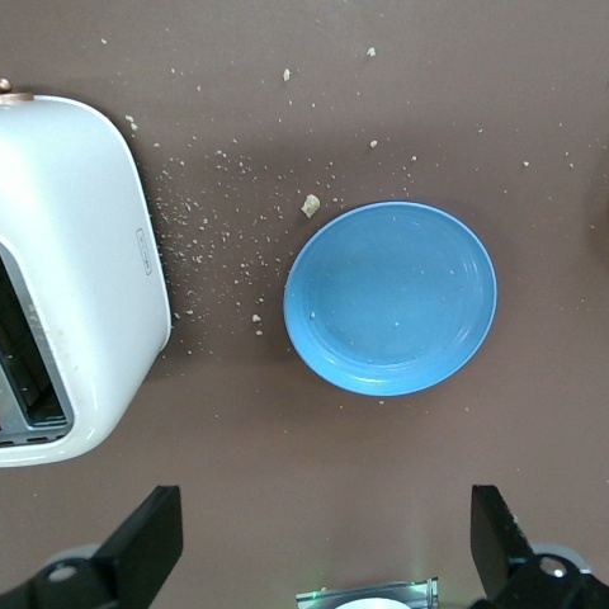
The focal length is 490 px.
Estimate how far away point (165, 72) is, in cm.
37.5
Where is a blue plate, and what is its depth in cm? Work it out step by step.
Position in the image: (390, 291)
Opposite edges: (284, 298), (495, 298)
Apparent size = 495 − 284 = 211 px
Physical size ≈ 19.5 cm
Distance from the camera = focal length × physical size / apparent size = 490 × 19.5 / 211 = 45.3 cm
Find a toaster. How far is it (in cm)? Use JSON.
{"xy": [60, 303], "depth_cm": 28.2}
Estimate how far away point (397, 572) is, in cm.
65.9
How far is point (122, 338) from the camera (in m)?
0.34
